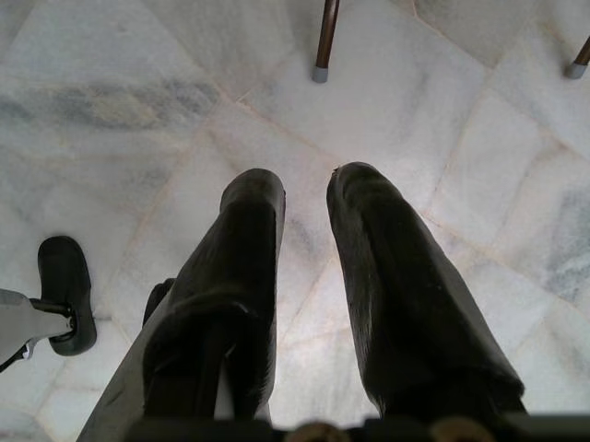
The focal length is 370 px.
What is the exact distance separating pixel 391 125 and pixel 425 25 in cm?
18.7

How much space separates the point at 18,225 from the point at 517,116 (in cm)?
88.1

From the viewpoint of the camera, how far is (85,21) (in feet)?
1.953

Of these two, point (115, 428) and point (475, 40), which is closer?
point (115, 428)

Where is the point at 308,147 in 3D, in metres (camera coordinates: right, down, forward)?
(0.023, -0.116, 0.634)

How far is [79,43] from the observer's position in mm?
596

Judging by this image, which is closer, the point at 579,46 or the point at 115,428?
the point at 115,428

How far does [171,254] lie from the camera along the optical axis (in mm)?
622

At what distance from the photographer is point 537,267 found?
2.278ft

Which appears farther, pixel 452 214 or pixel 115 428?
pixel 452 214

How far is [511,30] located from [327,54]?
356mm

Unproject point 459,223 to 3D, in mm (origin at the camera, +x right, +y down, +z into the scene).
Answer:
(301, 14, 674)

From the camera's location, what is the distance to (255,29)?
617 mm

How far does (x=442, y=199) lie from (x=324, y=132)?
24.5 cm

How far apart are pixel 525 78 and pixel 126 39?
700mm

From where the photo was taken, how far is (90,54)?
59.8cm

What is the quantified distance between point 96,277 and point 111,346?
4.75 inches

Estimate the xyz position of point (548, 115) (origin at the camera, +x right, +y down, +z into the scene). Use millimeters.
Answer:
(468, -185, 676)

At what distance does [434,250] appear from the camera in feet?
0.313

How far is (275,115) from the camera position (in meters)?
0.626

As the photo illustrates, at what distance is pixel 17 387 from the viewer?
61.2cm
